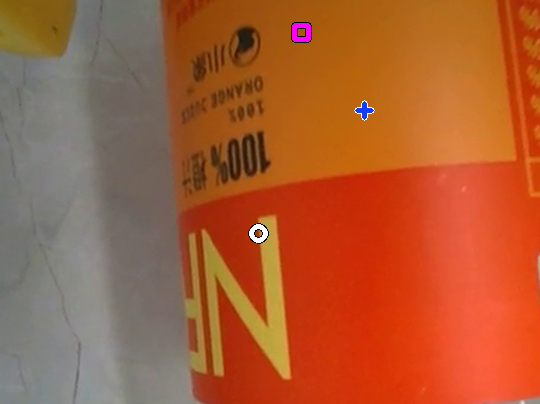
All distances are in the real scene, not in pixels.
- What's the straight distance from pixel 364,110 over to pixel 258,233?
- 17 mm
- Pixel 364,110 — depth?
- 58 mm
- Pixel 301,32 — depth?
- 61 mm
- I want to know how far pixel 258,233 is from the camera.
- 62 mm
